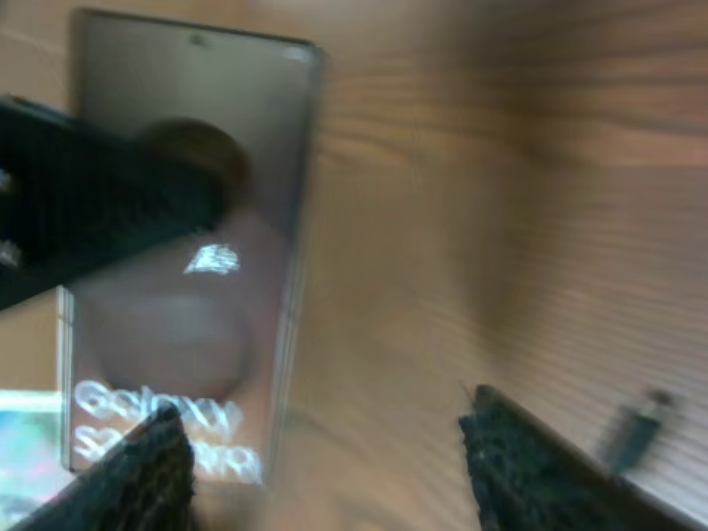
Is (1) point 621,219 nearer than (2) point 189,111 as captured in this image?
No

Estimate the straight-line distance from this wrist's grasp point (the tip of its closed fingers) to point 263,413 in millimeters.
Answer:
76

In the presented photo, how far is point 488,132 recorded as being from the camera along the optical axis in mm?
253

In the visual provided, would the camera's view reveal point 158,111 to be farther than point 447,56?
No

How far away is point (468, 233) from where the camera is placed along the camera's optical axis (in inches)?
9.91

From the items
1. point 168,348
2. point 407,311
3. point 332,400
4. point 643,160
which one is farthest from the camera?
point 332,400

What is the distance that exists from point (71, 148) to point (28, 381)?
880mm

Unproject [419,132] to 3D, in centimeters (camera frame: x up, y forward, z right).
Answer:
(8.2, 29.9, 4.0)

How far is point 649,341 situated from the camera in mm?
176

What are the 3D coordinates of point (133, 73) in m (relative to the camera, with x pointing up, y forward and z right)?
(0.058, 0.137, -0.066)

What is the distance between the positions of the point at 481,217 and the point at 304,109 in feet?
0.434

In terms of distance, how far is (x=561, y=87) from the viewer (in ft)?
0.731

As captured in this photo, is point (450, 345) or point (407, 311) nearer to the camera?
point (450, 345)

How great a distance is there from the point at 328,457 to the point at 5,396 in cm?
76.9

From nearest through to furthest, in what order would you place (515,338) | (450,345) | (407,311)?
(515,338) → (450,345) → (407,311)

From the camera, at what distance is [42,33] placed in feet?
2.361

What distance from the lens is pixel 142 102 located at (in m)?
0.139

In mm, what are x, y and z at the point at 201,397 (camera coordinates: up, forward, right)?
(-46, 163, -53)

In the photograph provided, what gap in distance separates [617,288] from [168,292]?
0.163 m

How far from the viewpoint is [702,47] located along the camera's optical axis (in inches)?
7.05

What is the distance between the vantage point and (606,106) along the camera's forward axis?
204 millimetres

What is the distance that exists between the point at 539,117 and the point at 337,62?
0.226 metres

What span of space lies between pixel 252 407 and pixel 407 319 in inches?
5.21

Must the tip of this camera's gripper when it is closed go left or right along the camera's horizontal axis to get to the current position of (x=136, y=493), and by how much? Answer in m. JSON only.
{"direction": "left", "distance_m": 0.024}

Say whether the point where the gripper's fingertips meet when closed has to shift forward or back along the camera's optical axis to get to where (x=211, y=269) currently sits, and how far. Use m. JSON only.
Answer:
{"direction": "forward", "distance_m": 0.058}

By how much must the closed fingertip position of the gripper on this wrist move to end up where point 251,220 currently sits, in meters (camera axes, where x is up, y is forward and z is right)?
(0.049, 0.056, -0.024)

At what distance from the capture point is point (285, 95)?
0.141 metres
